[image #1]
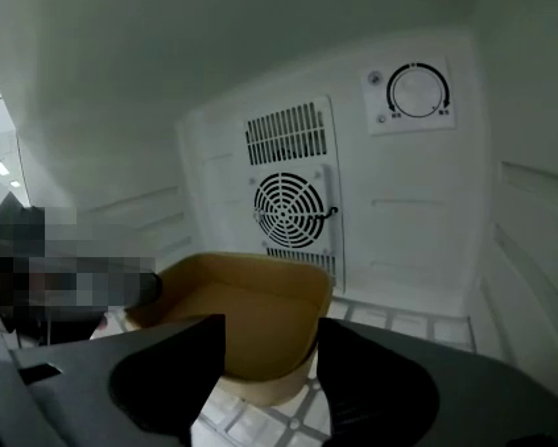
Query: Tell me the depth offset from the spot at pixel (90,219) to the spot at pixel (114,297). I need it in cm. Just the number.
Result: -7.6
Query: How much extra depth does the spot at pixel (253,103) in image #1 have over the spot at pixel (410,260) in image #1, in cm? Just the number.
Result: 2.9
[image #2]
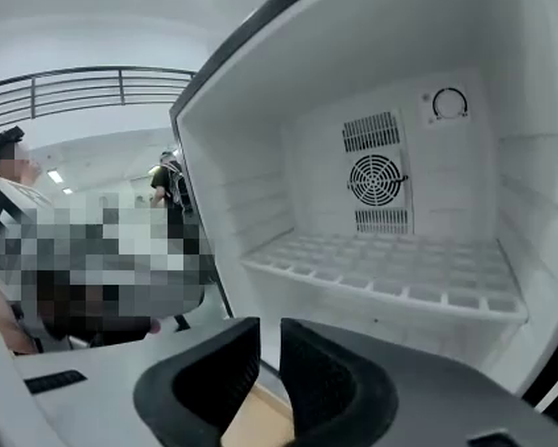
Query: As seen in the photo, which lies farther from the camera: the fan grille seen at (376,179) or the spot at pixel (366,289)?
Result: fan grille seen at (376,179)
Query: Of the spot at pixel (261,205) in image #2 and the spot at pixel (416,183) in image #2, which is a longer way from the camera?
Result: spot at pixel (261,205) in image #2
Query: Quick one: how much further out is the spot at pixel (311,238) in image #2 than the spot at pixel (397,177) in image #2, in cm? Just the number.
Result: 10.7
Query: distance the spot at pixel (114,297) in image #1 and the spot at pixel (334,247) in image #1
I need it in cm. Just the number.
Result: 18.7
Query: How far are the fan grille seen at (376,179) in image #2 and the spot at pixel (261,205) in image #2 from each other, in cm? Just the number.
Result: 19.9
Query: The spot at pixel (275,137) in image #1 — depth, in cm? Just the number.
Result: 18.9
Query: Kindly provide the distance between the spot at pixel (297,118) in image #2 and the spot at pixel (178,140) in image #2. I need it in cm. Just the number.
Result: 21.9
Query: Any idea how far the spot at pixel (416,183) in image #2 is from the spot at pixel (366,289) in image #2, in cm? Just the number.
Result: 18.5
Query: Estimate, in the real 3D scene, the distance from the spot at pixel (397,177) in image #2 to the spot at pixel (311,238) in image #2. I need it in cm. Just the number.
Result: 18.2
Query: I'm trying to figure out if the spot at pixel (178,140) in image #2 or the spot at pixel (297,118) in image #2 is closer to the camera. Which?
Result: spot at pixel (178,140) in image #2
